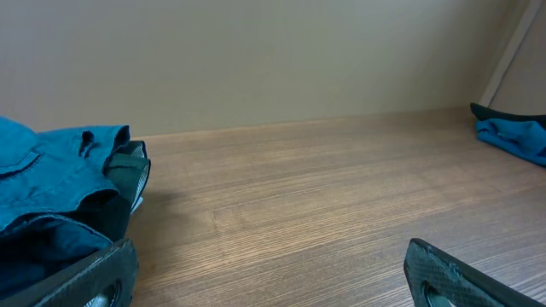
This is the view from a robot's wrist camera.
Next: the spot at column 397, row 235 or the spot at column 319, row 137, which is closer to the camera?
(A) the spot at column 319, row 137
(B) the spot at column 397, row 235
(B)
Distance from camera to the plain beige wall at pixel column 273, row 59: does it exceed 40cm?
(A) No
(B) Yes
(B)
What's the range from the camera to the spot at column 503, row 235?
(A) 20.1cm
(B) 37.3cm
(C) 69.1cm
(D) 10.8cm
(B)
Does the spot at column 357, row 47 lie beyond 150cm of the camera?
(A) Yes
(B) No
(B)
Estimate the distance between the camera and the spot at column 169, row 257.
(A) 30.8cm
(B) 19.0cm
(A)
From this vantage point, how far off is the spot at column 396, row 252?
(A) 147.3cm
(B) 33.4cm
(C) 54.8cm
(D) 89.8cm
(B)
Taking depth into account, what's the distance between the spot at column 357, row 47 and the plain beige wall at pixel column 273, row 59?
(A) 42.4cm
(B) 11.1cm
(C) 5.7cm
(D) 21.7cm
(D)
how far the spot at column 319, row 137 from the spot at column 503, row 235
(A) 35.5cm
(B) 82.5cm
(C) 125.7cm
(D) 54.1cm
(A)
